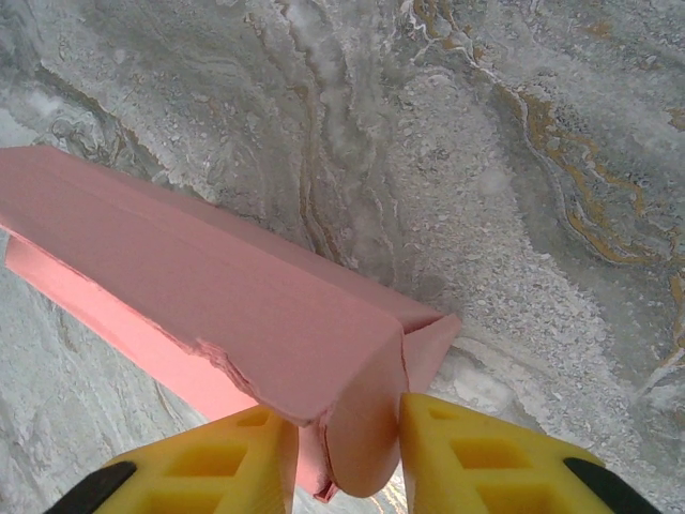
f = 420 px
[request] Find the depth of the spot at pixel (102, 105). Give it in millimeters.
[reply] Roughly 289 millimeters from the viewpoint.
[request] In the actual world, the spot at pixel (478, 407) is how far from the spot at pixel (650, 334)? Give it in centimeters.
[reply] Approximately 7.4 centimeters.
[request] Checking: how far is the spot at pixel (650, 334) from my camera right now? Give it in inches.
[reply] 6.4 inches, roughly.
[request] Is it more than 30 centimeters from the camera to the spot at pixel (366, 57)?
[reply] nope
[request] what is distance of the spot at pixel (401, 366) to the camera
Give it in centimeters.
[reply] About 10.1 centimeters from the camera.
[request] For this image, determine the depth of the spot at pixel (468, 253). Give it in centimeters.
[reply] I'd say 18.9 centimeters.
